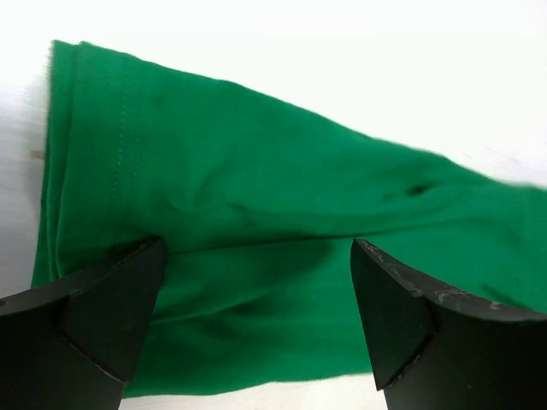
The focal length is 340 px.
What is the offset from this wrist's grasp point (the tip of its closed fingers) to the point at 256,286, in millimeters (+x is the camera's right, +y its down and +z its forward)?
(0, 23, 19)

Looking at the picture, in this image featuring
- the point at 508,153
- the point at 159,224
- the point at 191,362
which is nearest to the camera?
the point at 159,224

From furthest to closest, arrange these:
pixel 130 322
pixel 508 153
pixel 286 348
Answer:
pixel 508 153 > pixel 286 348 > pixel 130 322

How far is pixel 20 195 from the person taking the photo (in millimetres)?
122

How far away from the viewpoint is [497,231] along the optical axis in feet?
0.82

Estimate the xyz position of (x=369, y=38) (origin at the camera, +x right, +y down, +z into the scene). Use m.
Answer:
(0.052, -0.086, 0.169)

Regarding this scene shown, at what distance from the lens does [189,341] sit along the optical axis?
0.533 feet

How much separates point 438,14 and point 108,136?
0.18m

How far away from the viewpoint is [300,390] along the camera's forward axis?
0.21 metres

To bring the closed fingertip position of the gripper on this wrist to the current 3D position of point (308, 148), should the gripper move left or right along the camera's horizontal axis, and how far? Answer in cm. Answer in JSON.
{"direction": "right", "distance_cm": 2.6}

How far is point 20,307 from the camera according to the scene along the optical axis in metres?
0.07

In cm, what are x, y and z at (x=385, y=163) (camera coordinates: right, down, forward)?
(6.6, -2.5, 18.7)

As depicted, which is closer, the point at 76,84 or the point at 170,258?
the point at 76,84

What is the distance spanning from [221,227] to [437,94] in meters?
0.15

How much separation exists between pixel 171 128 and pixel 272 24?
0.210 ft

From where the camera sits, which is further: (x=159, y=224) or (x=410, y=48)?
(x=410, y=48)

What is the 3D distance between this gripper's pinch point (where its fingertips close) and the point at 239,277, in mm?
24

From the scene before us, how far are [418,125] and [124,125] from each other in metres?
0.16

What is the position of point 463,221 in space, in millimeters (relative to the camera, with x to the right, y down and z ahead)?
(137, 9, 232)

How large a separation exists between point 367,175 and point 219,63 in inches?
3.82

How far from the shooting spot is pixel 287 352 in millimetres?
195

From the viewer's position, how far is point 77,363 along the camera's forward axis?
0.279ft

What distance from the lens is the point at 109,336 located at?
10.2 centimetres

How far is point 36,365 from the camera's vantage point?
0.07 metres

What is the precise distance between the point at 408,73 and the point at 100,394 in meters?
0.20

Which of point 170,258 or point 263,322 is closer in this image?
point 170,258

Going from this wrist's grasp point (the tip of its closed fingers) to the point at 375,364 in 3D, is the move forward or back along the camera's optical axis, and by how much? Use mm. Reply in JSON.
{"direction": "back", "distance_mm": 35}
